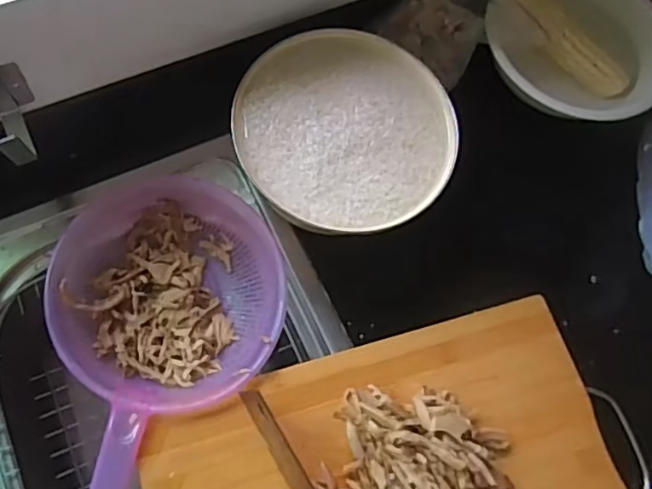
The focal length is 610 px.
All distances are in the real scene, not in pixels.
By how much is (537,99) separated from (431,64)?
4.74 inches

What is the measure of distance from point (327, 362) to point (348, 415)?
1.84 inches

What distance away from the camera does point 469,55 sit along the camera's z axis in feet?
2.115

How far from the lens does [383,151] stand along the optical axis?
0.546 meters

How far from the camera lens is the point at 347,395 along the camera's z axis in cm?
55.0

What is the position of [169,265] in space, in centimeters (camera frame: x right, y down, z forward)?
(-16.0, 2.0, 59.8)

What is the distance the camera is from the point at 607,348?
644 millimetres

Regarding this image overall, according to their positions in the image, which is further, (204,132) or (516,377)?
(204,132)

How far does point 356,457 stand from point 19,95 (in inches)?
16.45

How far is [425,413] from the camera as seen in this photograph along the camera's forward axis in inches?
21.10

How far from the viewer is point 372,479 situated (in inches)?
20.75

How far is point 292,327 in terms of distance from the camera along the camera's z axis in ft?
2.006

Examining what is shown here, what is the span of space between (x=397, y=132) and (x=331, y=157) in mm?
67

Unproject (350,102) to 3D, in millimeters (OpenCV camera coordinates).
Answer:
(20, -131, 550)

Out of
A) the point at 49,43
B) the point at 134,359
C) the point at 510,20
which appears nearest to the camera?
the point at 49,43

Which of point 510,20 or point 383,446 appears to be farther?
point 510,20

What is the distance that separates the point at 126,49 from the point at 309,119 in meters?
0.185

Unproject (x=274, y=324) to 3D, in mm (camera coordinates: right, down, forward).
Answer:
(-48, 69, 545)

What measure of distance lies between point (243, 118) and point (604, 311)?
1.327 ft

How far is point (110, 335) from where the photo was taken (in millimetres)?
562

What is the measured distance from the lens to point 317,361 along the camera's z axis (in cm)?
55.6

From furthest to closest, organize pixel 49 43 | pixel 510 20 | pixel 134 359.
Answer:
pixel 510 20, pixel 134 359, pixel 49 43

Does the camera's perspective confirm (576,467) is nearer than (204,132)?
Yes
